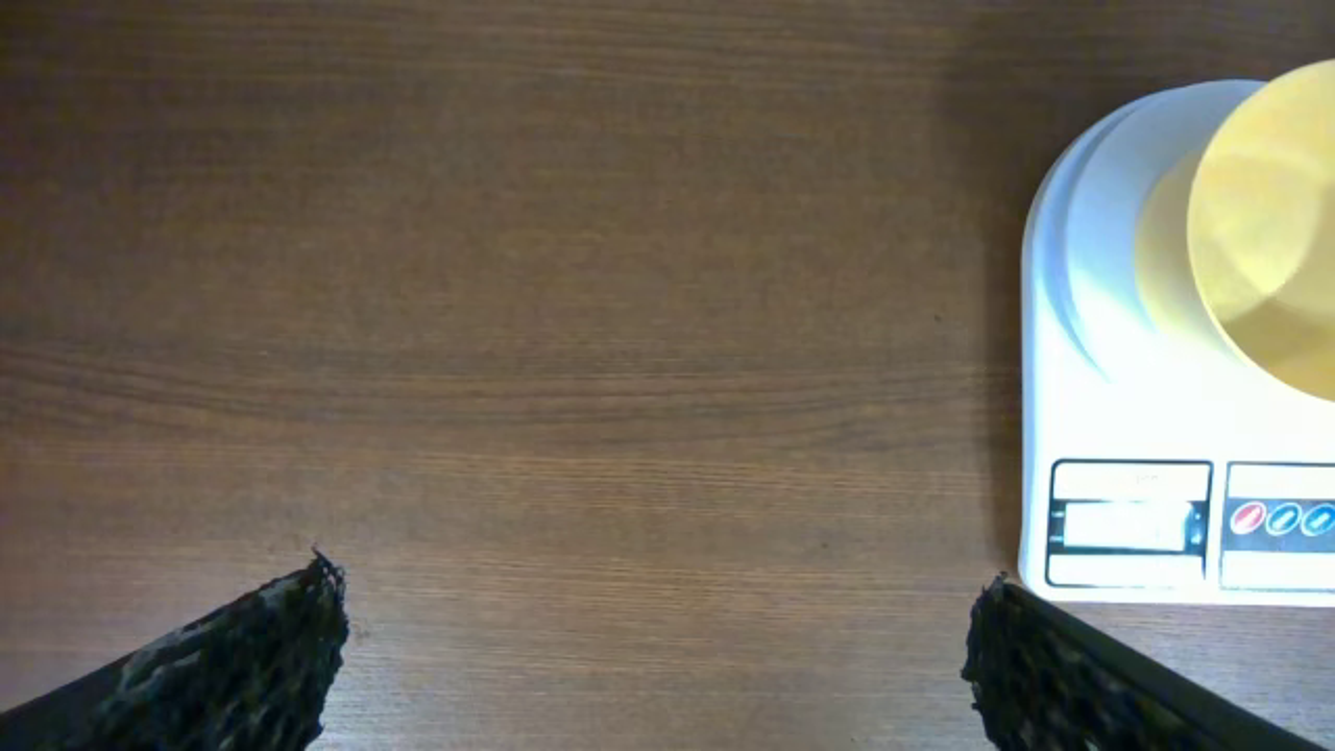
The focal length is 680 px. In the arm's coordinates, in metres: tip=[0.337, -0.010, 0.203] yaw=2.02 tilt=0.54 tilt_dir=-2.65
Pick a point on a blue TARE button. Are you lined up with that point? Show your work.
Blue TARE button: pixel (1281, 522)
Where the gripper would land: (676, 490)
Error right in the picture ≈ 0.257 m
Error up in the picture ≈ -0.010 m
Picture right, in the arm's axes = (cos(yaw), sin(yaw)) = (cos(2.02), sin(2.02)) = (-0.434, 0.901)
Picture up, in the arm's axes = (-sin(yaw), cos(yaw)) = (-0.901, -0.434)
Move = error right × picture right + error up × picture up = 0.257 × (-0.434, 0.901) + (-0.010) × (-0.901, -0.434) = (-0.103, 0.236) m
Target = tip + move = (0.337, -0.010) + (-0.103, 0.236) = (0.234, 0.226) m
Distance to move = √((-0.103)² + 0.236²) = 0.257 m
Lined up (within 0.02 m)? 0.257 ≥ 0.02, so no
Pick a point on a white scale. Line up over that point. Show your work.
White scale: pixel (1179, 449)
Where the gripper would land: (676, 490)
Error right in the picture ≈ 0.212 m
Error up in the picture ≈ 0.021 m
Picture right, in the arm's axes = (cos(yaw), sin(yaw)) = (cos(2.02), sin(2.02)) = (-0.434, 0.901)
Picture up, in the arm's axes = (-sin(yaw), cos(yaw)) = (-0.901, -0.434)
Move = error right × picture right + error up × picture up = 0.212 × (-0.434, 0.901) + 0.021 × (-0.901, -0.434) = (-0.111, 0.182) m
Target = tip + move = (0.337, -0.010) + (-0.111, 0.182) = (0.226, 0.172) m
Distance to move = √((-0.111)² + 0.182²) = 0.213 m
Lined up to begin with (within 0.02 m)? 0.213 ≥ 0.02, so no
